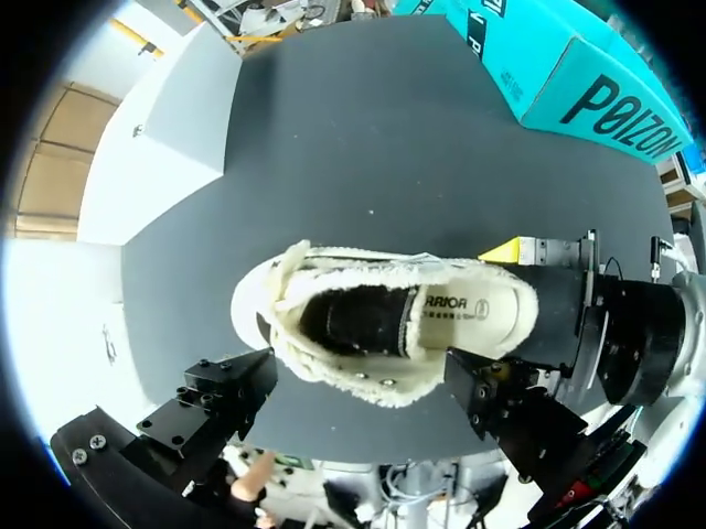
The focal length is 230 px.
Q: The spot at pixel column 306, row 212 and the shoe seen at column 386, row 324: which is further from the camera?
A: the spot at pixel column 306, row 212
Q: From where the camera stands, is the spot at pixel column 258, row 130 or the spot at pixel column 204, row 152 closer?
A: the spot at pixel column 204, row 152
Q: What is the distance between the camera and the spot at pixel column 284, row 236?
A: 9in
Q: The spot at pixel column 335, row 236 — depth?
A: 9in
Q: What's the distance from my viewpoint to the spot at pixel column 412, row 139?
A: 8in
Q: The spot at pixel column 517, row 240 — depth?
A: 6in
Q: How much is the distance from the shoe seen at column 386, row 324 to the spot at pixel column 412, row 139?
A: 7in
